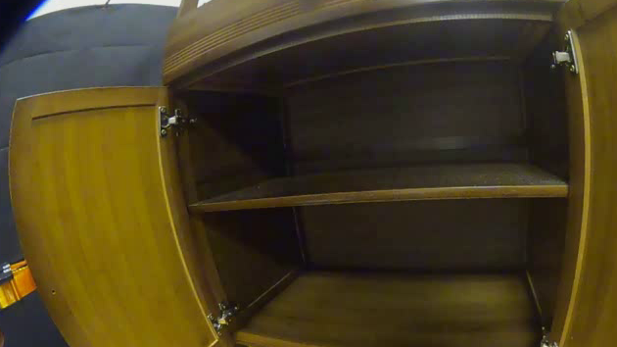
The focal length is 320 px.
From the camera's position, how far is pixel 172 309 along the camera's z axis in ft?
1.33

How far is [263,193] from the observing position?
0.46m

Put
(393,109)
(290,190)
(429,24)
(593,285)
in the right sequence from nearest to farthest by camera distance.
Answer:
(593,285) → (429,24) → (290,190) → (393,109)

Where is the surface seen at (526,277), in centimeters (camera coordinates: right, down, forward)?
(42.3, 22.4, 47.1)

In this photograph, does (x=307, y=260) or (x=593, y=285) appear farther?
(x=307, y=260)

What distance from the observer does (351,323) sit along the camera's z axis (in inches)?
18.02

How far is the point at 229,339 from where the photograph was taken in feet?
1.54

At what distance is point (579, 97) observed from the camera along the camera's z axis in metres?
0.20

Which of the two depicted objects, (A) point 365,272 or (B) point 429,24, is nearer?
(B) point 429,24

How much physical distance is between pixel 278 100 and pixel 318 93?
0.10 metres

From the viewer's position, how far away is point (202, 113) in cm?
52.4

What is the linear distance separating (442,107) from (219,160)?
42.6cm

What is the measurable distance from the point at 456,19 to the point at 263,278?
0.59m

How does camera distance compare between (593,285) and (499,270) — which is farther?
(499,270)

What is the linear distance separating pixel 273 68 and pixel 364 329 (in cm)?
50.0

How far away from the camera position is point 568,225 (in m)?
0.24

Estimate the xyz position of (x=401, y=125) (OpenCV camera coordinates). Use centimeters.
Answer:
(17.7, -11.1, 59.9)

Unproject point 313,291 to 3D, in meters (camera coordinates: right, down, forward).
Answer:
(0.002, 0.274, 0.610)

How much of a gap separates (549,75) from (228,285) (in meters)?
0.61

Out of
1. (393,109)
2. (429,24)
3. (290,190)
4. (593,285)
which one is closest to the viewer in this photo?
(593,285)

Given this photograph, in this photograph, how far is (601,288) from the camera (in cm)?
15.7

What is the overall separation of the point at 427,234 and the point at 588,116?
1.576ft

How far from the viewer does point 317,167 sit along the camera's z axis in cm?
69.4
